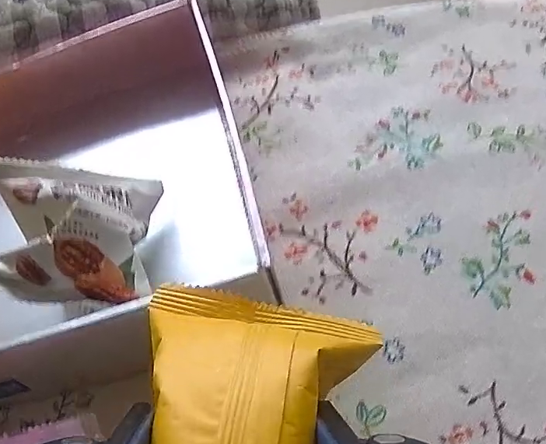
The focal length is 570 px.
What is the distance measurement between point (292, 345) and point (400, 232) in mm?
136

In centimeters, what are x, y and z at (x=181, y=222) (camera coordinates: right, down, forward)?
(-4.3, 0.0, 27.0)

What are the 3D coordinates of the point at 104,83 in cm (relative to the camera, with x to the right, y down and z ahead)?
(-10.1, -8.6, 33.6)

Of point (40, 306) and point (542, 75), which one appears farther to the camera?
point (542, 75)

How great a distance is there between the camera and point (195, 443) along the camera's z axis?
0.365 feet

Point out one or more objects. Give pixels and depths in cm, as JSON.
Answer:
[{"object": "matte yellow-orange snack packet", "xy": [244, 423], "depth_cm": 11.4}, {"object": "open pink box", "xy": [50, 368], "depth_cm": 20.7}, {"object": "white nut-print packet", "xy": [73, 236], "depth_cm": 20.8}]

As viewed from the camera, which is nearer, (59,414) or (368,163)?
(59,414)

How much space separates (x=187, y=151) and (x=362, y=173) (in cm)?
9.1

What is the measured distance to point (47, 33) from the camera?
330 millimetres

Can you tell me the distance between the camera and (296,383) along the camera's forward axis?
12.0 cm

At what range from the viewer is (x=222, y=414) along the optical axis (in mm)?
116

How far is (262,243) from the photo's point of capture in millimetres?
196

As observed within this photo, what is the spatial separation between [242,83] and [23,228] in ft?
0.54

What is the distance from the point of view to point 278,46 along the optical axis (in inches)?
13.73

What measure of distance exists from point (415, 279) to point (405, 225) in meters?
0.03

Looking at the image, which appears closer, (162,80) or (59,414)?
(59,414)

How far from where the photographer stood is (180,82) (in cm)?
33.2

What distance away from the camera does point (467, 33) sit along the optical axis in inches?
13.45
